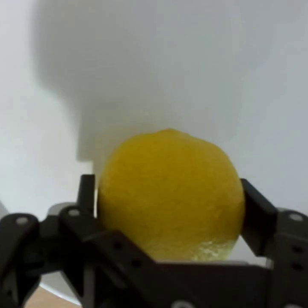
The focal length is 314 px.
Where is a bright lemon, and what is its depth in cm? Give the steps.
Position in the image: (171, 201)
Edges: (98, 193), (244, 196)
Apparent size = √((244 - 98)² + (196 - 193)²) = 146 px
Physical size ≈ 6.5 cm
Depth = focal length × physical size / apparent size = 314 × 6.5 / 146 = 14.0 cm
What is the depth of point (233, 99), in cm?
18.8
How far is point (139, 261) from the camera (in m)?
0.088
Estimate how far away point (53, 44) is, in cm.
16.4
